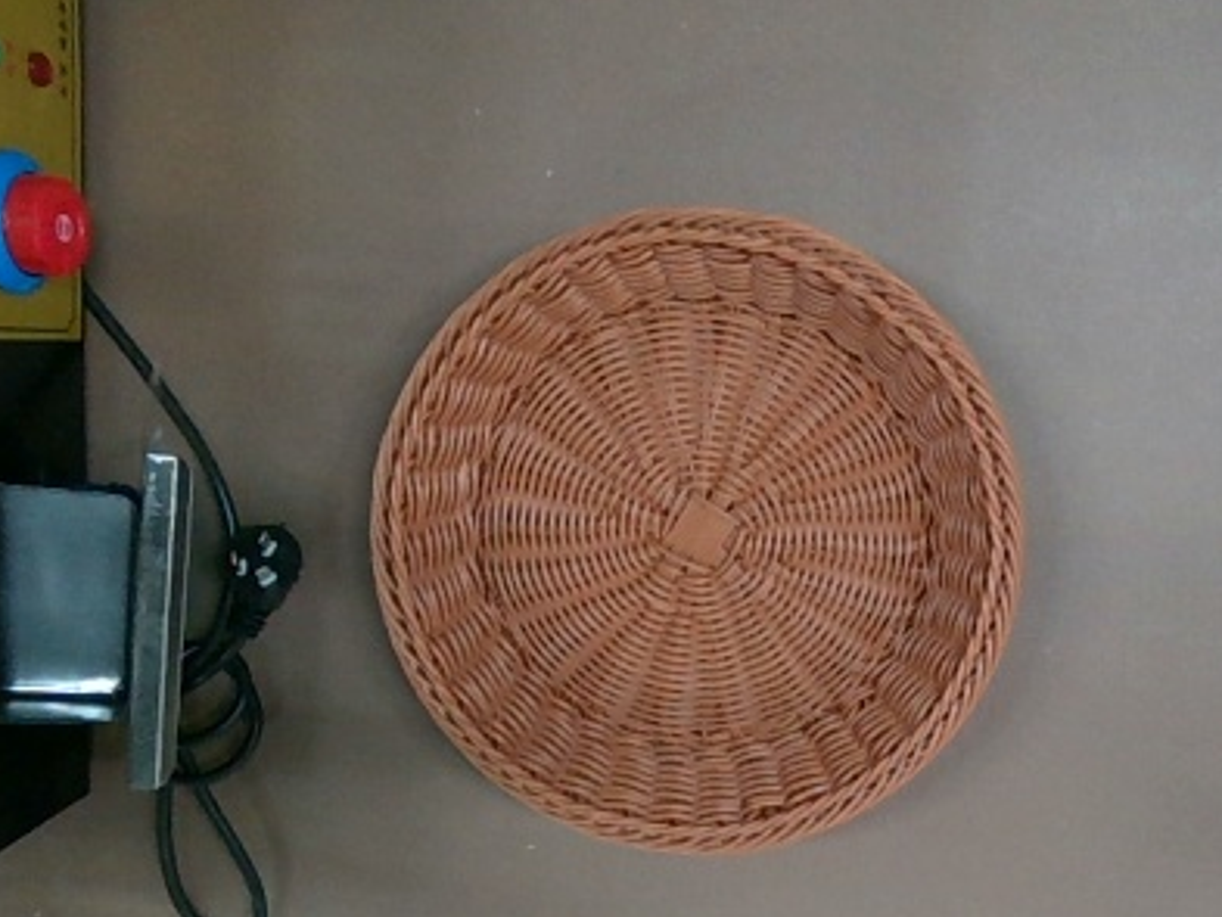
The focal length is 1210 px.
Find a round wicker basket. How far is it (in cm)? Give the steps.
Location: (698, 495)
Edge pixels: (374, 531), (1021, 531)
Size in pixels = 1021 - 374 = 647 px
Physical size ≈ 29.0 cm
Distance = focal length * physical size / size in pixels = 1210 * 29.0 / 647 = 54.2 cm
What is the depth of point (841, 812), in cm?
56.5
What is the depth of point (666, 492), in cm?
57.2
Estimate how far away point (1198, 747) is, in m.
0.61
